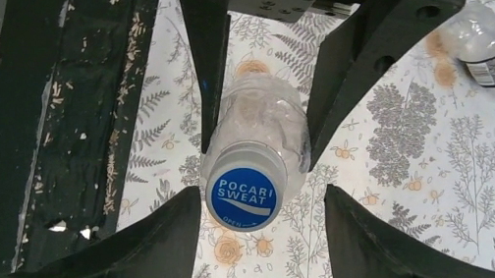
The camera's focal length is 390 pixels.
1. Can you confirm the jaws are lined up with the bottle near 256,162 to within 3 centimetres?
yes
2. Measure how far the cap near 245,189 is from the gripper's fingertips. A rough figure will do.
about 0.01 metres
